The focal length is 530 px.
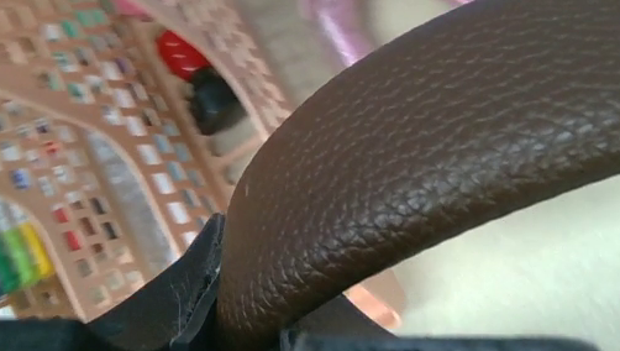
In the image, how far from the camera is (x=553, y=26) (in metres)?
0.065

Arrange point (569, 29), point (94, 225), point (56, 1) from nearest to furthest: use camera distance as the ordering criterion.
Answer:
point (569, 29), point (56, 1), point (94, 225)

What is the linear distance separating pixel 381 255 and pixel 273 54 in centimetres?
32.2

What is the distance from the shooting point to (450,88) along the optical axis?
0.066 metres

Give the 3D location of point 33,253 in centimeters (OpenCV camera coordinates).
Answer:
(-19.6, 5.5, 37.0)

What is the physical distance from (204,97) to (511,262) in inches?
8.78

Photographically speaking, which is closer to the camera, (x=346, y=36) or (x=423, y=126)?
(x=423, y=126)

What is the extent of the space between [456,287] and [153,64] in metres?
0.263

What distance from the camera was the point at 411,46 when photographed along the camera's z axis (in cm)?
7.2

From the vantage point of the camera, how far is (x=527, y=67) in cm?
6.3

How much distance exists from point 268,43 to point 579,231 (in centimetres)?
23.4

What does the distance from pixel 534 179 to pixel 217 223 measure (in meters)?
0.081

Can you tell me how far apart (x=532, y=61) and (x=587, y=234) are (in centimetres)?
30.4

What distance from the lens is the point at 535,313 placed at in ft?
1.119

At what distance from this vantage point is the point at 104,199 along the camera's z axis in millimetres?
396

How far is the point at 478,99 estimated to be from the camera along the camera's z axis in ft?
0.210

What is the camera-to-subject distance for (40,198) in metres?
0.338

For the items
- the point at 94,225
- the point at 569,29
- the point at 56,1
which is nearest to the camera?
the point at 569,29

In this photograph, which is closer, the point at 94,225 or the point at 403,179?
the point at 403,179

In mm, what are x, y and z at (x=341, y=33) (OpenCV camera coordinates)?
(19, -86, 317)

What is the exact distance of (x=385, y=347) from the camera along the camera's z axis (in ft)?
0.110

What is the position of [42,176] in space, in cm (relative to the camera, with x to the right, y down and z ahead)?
(-18.1, 0.0, 34.9)
